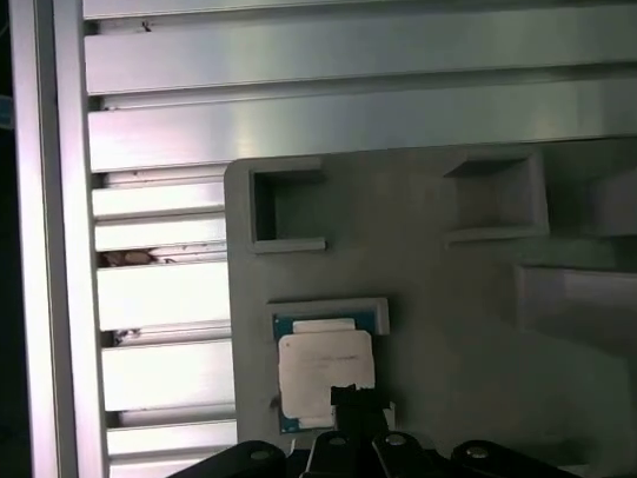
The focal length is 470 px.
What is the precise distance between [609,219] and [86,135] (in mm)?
257

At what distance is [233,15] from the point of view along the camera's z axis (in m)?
0.239

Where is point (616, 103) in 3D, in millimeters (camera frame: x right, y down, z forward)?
(157, -71, 237)

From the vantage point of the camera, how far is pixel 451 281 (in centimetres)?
22.9

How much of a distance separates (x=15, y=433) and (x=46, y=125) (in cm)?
108.6

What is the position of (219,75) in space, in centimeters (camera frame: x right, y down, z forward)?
(-5.0, -8.3, 23.7)

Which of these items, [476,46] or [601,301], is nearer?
[601,301]

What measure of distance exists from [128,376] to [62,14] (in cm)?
18.7

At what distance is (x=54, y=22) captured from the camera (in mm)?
238

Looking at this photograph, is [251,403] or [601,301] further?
[251,403]

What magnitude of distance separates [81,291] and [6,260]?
0.992m

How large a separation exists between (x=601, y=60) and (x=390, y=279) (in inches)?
6.32

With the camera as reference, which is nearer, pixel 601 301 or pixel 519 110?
pixel 601 301

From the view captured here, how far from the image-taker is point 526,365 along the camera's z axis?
229mm

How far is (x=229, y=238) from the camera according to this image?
0.755 feet

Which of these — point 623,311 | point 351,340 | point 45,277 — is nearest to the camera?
point 623,311

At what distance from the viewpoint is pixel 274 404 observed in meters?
0.220

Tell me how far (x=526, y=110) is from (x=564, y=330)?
0.375 feet

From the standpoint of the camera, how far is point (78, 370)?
234 millimetres

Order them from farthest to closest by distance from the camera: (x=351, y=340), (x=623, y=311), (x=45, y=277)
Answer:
1. (x=45, y=277)
2. (x=351, y=340)
3. (x=623, y=311)

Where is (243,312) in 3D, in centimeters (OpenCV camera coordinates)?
(-3.7, 3.6, 22.8)

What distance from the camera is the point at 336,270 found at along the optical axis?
22.9cm

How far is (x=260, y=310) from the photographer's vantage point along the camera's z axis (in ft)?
0.748
